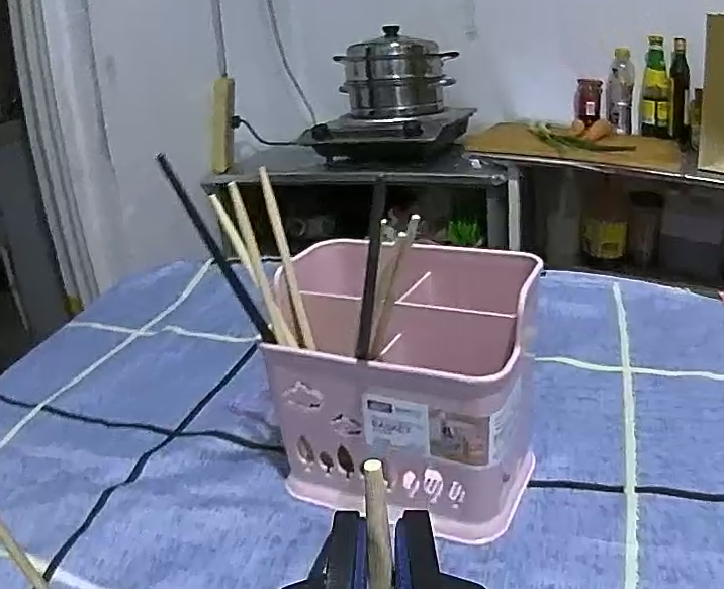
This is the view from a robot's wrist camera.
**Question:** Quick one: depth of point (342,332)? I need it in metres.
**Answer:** 0.373 metres

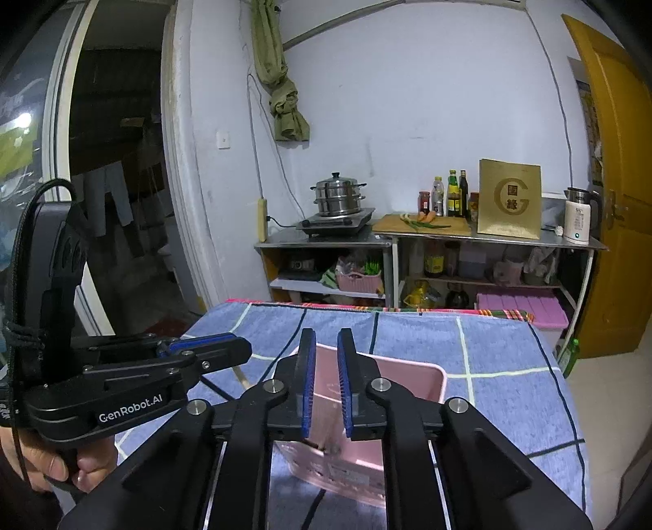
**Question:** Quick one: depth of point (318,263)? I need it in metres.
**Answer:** 1.420 metres

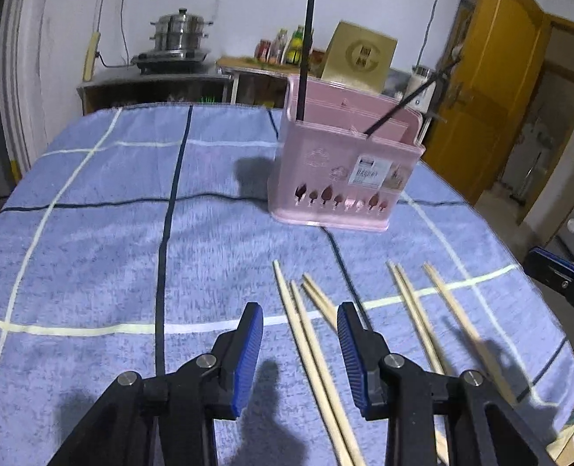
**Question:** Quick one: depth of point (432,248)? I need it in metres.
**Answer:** 0.301 metres

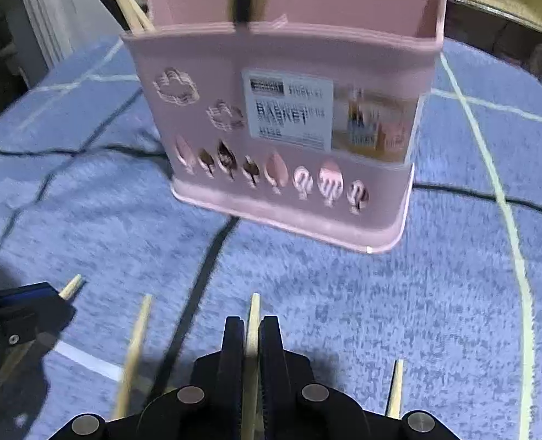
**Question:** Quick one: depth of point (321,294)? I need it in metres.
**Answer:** 0.155 metres

